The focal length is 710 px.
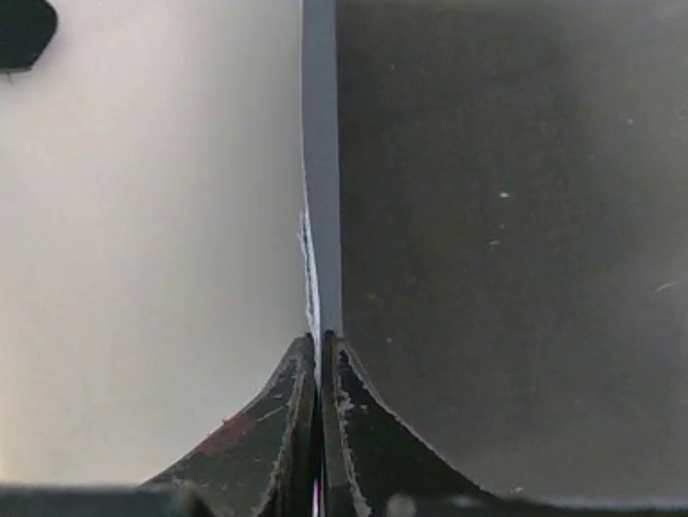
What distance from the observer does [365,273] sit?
0.860 feet

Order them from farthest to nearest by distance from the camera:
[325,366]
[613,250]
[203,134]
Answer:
[613,250]
[203,134]
[325,366]

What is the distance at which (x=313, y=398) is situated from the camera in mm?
110

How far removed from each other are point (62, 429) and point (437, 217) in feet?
0.46

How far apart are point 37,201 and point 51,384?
35mm

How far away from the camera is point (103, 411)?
0.466 feet

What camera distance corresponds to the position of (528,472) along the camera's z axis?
23.2 cm

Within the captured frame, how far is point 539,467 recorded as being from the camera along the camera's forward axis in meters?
0.23

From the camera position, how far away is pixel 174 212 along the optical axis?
0.15 m

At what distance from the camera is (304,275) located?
17.2cm

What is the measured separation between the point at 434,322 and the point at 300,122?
103 mm

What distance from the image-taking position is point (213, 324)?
15.6cm

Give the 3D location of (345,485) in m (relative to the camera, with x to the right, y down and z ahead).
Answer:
(0.000, 0.024, 0.076)

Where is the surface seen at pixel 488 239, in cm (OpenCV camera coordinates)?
(4.6, -0.6, 22.5)

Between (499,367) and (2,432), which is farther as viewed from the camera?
(499,367)

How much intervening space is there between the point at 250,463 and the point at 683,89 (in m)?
0.15

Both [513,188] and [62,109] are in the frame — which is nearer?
[62,109]

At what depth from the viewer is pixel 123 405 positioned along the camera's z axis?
0.14 meters

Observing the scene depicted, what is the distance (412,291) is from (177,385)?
11.6cm

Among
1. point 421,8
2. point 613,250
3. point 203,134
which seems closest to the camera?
point 203,134

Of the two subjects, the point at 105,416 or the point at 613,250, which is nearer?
the point at 105,416

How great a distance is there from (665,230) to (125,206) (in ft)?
0.45

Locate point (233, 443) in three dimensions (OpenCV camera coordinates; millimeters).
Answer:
(-14, 23, 90)
